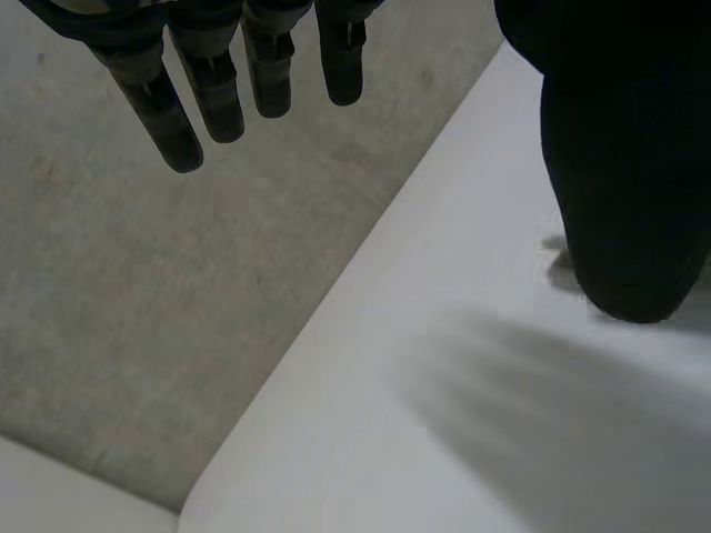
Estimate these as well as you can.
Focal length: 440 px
- Say the depth of the spot at pixel x=441, y=320. Give it in mm. No need to be exact. Digits only.
= 366
- Which is closer: the spot at pixel x=292, y=482, the spot at pixel x=114, y=269?
= spot at pixel x=292, y=482
- Where along the depth axis is the spot at pixel x=102, y=100, counting from the camera? Give it in mm. No need to be exact. Digits only.
= 573
- The spot at pixel x=114, y=269 to the spot at pixel x=102, y=100, how far? Give it in mm. No need to be exact. Digits only.
= 225
- Give me the depth of the spot at pixel x=86, y=511. Give it in mm. No need to be exact. Digits only.
= 542
- Estimate depth: the spot at pixel x=78, y=392. Give it in mm. No need to be exact. Digits only.
= 600
